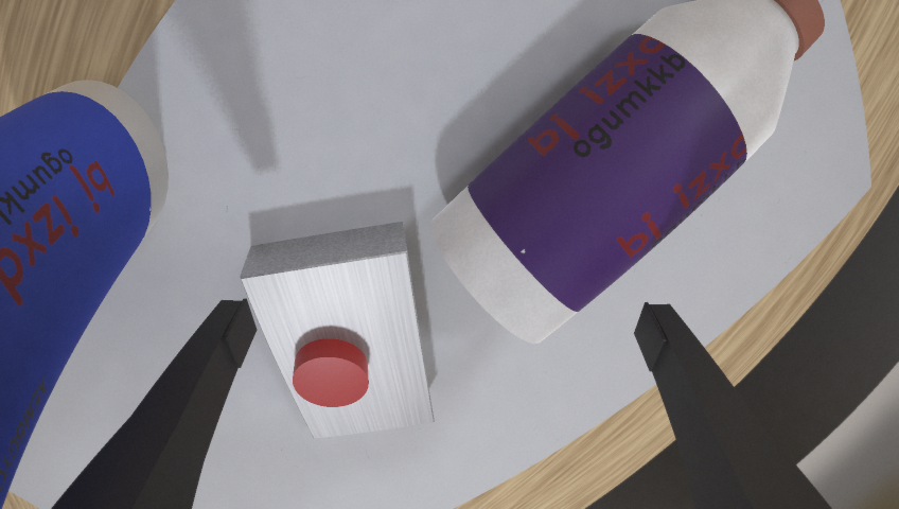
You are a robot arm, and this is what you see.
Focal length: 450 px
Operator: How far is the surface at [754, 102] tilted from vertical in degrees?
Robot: 82 deg
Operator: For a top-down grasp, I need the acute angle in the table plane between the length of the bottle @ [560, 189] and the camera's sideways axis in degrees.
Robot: 44 deg
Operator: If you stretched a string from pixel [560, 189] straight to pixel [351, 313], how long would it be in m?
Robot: 0.078 m
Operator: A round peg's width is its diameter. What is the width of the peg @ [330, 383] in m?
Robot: 0.027 m
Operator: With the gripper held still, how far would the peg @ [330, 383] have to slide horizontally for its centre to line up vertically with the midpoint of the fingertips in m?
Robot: 0.057 m
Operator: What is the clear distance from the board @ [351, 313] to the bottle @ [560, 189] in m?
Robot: 0.011 m
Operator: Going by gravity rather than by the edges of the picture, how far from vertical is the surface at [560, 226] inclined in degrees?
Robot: 59 deg
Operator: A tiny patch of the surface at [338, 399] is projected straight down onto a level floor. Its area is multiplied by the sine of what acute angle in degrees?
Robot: 90 deg
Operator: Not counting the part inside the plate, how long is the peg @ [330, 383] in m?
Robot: 0.009 m
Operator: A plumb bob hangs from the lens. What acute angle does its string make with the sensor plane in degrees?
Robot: 55 deg
